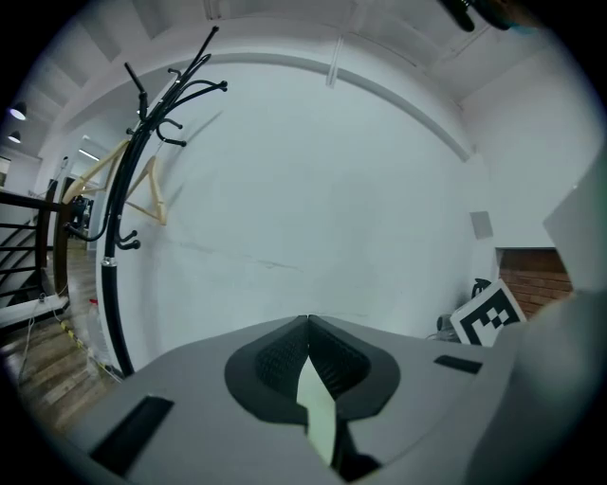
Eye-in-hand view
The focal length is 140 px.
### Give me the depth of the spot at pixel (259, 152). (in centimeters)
49.1 cm

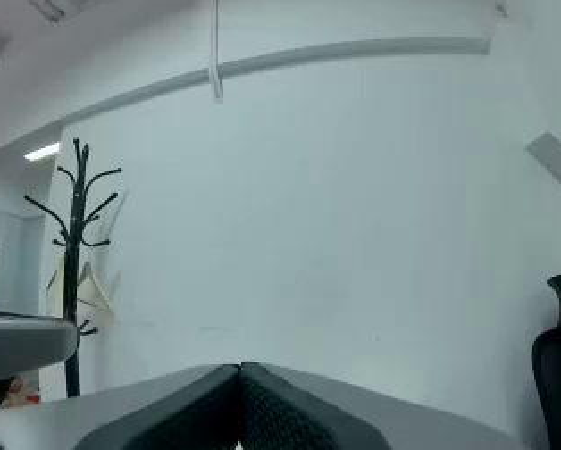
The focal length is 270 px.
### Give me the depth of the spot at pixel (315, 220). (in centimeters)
96.1 cm

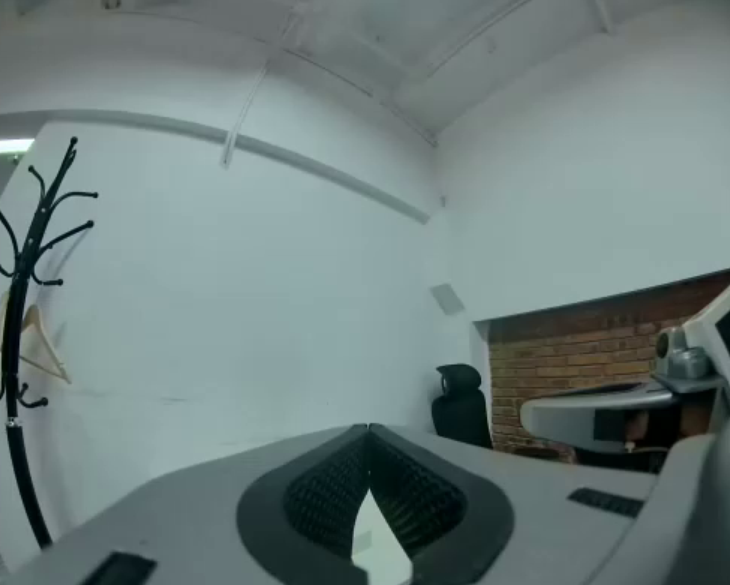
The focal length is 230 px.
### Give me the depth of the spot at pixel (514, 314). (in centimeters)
113.3 cm

